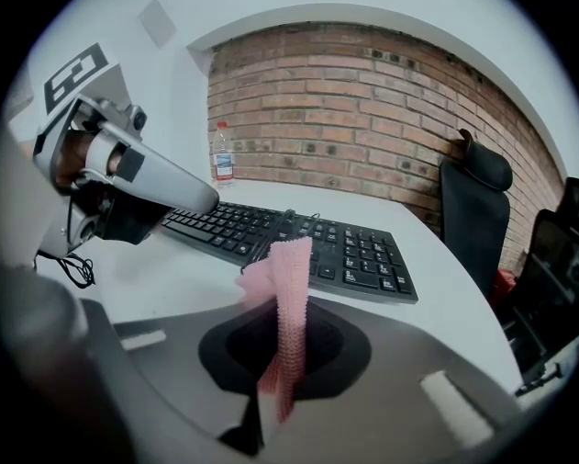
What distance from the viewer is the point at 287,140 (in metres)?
0.480

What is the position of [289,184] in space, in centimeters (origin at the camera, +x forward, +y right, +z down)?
(55.8, 0.0, -19.9)

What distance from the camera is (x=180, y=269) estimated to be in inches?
5.94

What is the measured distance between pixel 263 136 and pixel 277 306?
0.609 metres

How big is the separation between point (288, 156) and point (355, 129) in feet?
0.900

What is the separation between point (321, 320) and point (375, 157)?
22.11 inches

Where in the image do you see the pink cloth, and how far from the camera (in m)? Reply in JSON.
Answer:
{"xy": [292, 272], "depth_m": 0.084}

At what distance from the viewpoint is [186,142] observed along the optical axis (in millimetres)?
475

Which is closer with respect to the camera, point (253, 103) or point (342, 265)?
point (342, 265)

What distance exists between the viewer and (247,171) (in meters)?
0.589

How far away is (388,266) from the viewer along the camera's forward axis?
0.439 ft

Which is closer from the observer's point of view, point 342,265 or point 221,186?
point 342,265

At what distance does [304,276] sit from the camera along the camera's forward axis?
0.086 meters

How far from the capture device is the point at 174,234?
182 mm

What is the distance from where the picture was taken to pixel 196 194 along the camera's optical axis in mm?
88

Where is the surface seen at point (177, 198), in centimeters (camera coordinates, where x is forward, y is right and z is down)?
(7.9, -7.7, -2.3)

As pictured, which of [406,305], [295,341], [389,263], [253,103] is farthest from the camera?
[253,103]

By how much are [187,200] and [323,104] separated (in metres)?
0.561
